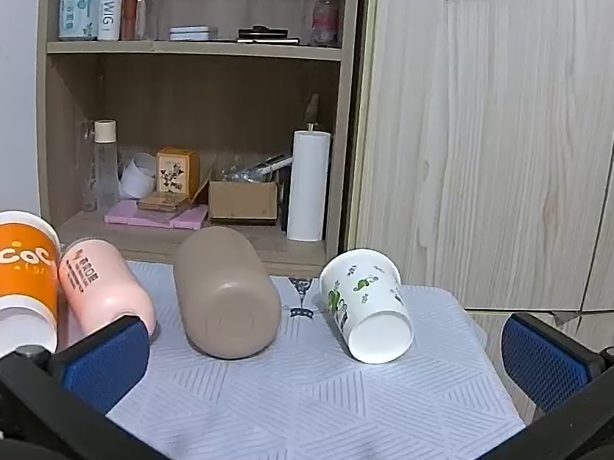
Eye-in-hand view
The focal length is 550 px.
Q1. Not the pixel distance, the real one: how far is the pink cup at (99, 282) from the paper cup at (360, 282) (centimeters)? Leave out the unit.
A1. 20.2

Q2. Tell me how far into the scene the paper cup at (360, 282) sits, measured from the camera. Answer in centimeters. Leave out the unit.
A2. 43.2

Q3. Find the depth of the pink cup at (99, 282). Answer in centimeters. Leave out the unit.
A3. 38.3

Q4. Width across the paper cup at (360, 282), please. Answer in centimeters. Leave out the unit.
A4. 5.7

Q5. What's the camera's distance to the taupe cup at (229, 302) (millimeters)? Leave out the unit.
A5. 386

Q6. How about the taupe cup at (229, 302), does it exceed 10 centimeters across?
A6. Nope.

